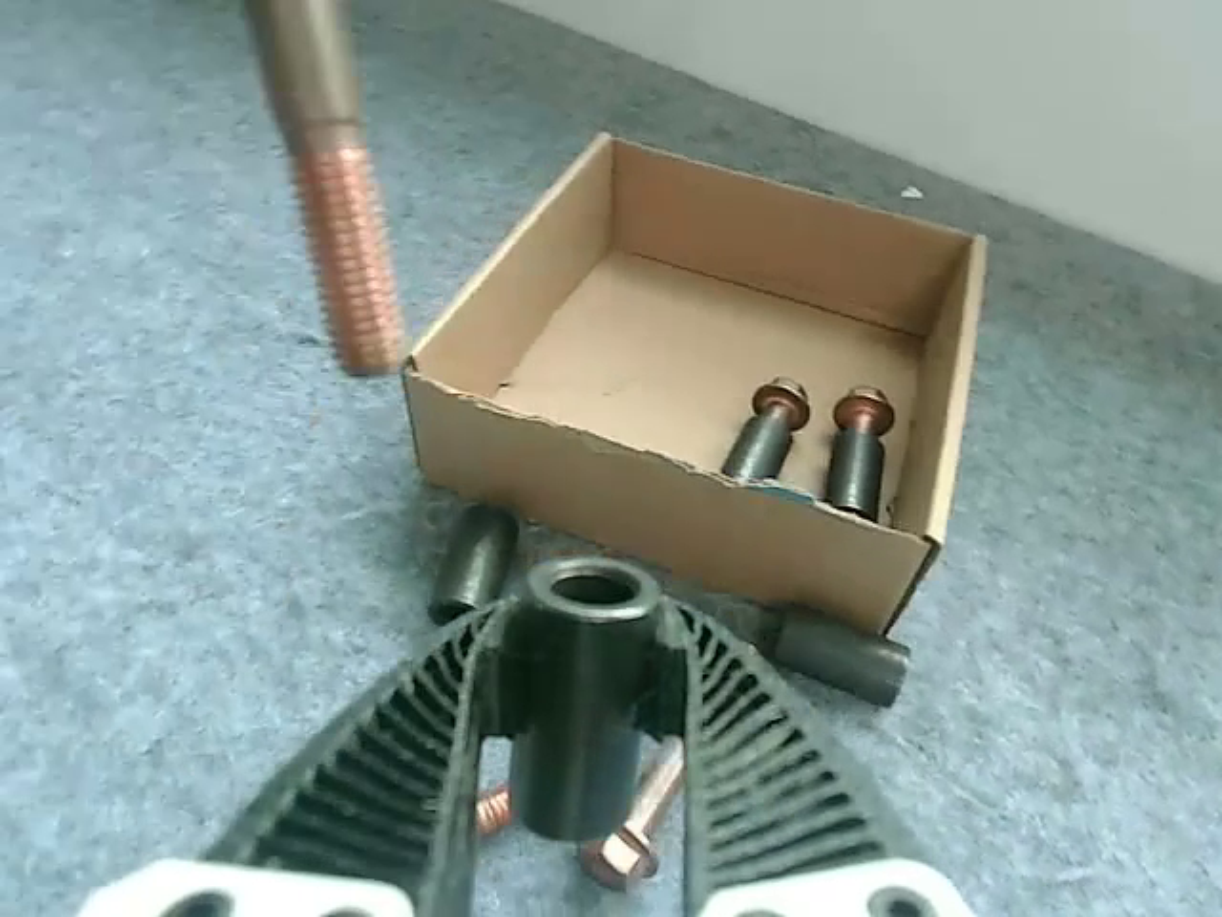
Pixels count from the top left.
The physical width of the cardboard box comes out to 15 cm.
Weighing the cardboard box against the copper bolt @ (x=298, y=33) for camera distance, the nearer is the copper bolt.
